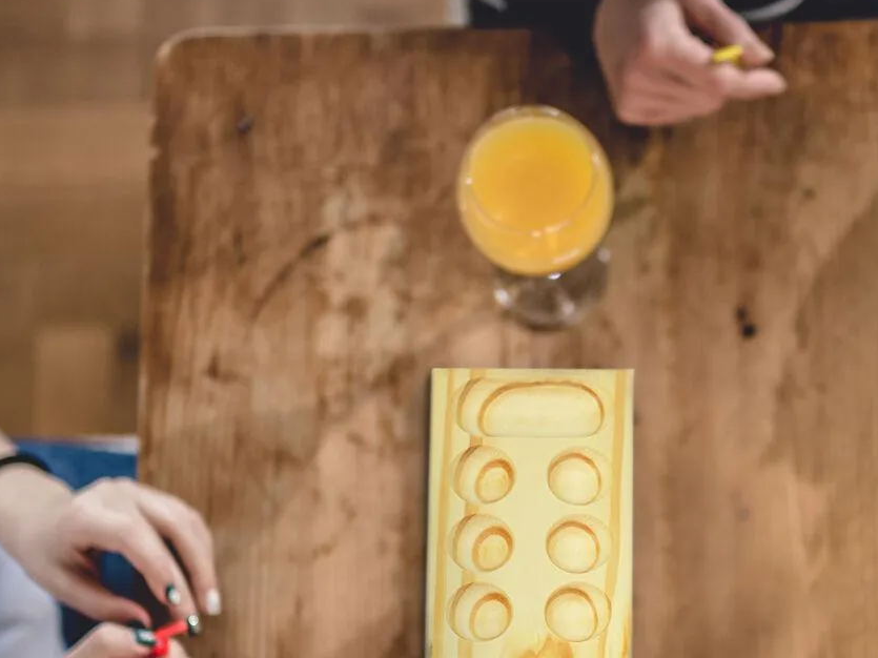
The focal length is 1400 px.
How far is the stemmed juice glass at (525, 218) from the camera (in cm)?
100.3
